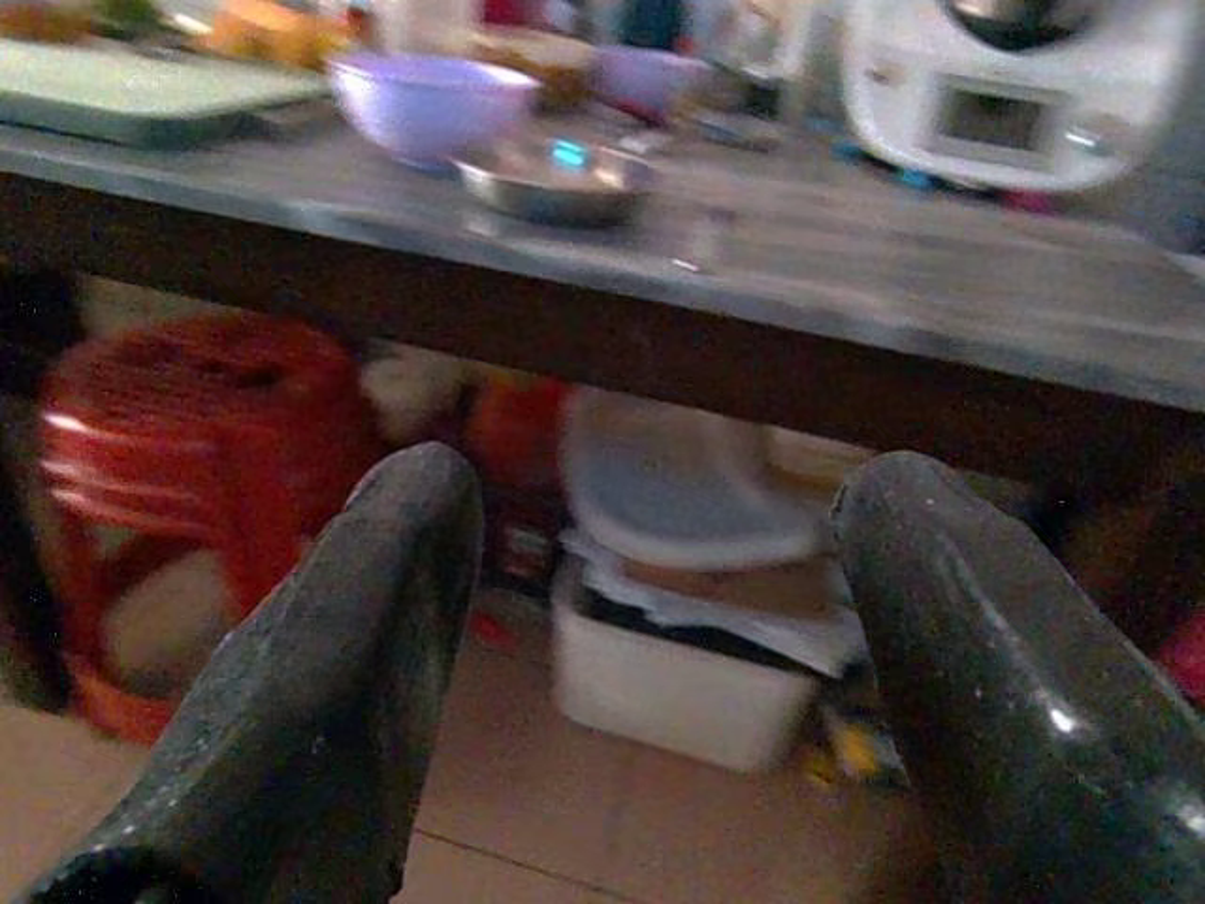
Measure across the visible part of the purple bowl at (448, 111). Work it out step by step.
Physical span ≈ 12.7 cm
Endpoints: (342, 108), (530, 115)
Span in pixels = √((530 − 342)² + (115 − 108)²) = 188 px
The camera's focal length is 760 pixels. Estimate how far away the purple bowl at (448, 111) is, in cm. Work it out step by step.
Distance = focal length × physical span ÷ span in pixels = 760 × 12.7 ÷ 188 = 51.3 cm
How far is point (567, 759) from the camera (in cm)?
95.3
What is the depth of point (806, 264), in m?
0.459
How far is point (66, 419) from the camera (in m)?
0.665
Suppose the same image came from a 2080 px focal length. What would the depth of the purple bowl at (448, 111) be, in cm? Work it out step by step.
Distance = focal length × physical span ÷ span in pixels = 2080 × 12.7 ÷ 188 = 140.5 cm
